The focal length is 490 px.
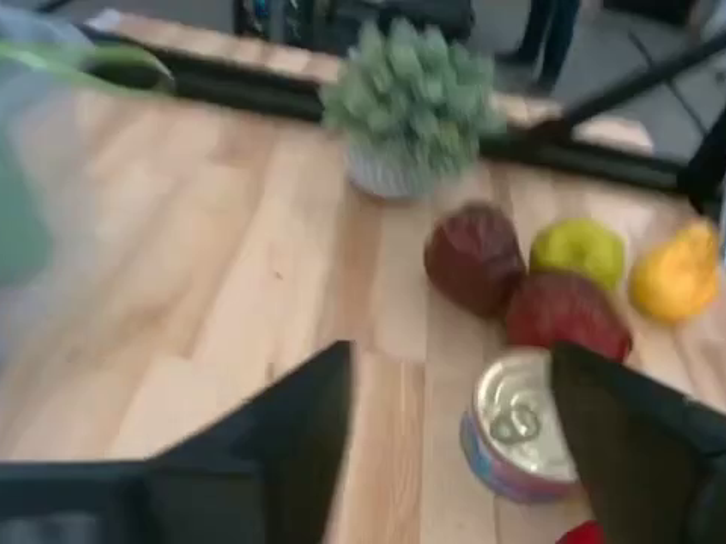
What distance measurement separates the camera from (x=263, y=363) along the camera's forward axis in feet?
1.08

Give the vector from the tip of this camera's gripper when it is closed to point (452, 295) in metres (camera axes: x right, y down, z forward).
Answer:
(0.049, -0.002, 0.266)

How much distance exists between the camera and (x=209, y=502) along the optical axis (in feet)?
0.15

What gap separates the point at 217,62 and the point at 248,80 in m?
0.05

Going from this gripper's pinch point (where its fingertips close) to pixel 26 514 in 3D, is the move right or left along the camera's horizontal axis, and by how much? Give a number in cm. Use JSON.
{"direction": "left", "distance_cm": 4.6}

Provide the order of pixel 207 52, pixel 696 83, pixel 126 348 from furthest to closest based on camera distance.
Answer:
pixel 696 83
pixel 207 52
pixel 126 348

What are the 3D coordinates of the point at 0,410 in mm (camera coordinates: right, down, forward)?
(-198, 76, 289)

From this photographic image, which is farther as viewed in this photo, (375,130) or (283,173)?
(283,173)

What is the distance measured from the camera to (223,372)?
32.2 cm

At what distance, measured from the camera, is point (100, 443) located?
281 mm

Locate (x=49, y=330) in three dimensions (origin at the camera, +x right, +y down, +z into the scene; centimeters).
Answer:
(-19.7, 3.7, 33.0)

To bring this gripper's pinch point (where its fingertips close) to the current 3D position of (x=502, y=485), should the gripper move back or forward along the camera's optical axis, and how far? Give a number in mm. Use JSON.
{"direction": "forward", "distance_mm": 166}

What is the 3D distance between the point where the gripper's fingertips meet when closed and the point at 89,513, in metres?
0.08

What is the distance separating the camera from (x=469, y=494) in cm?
28.2

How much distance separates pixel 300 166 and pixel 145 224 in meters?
0.15

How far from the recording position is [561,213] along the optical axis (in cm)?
49.9

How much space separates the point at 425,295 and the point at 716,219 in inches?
15.14

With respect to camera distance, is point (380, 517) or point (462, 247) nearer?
point (380, 517)

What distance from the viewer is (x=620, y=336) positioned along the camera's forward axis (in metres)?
0.30

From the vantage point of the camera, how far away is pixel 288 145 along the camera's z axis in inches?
20.42

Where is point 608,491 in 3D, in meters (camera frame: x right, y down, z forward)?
(0.042, 0.037, 0.078)

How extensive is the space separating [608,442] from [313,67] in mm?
664

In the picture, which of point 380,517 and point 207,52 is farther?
point 207,52

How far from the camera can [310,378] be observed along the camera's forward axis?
0.08 m

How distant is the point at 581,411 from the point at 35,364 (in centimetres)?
32.5

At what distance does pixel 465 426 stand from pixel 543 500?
61 millimetres

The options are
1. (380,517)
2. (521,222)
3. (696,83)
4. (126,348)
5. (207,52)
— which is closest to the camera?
(380,517)
